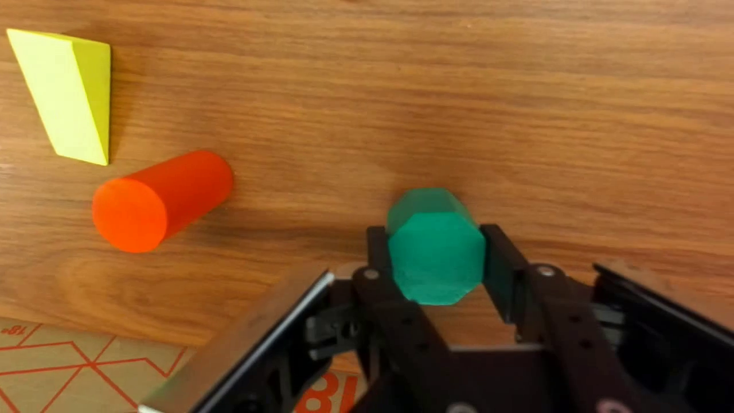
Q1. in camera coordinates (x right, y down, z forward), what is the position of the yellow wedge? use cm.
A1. (-14.5, -5.4, 20.3)

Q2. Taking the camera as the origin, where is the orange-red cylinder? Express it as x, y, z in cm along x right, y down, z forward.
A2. (-7.9, -0.3, 16.4)

